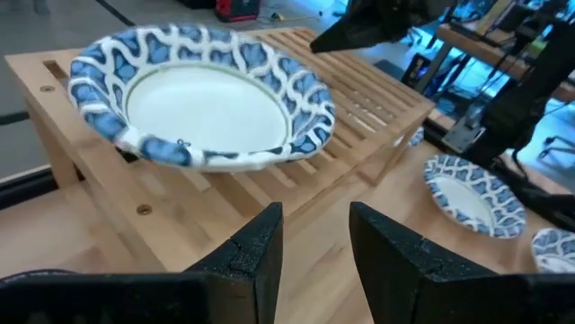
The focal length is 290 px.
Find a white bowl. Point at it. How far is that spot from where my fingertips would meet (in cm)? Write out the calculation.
Where the fingertips would meet: pixel (316, 215), depth ~ 11.0 cm
White bowl: pixel (192, 94), depth ~ 26.3 cm
Ahead = object depth - fingertip depth = 26.3 - 11.0 = 15.3 cm
Right of the fingertips ~ -9.8 cm
Down from the fingertips ~ -8.2 cm
Straight-line distance = sqrt(ahead**2 + right**2 + down**2) = sqrt(15.3**2 + (-9.8)**2 + (-8.2)**2) = 19.9 cm
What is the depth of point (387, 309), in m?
0.075
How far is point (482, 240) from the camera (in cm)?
51.2
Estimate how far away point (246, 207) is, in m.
0.199
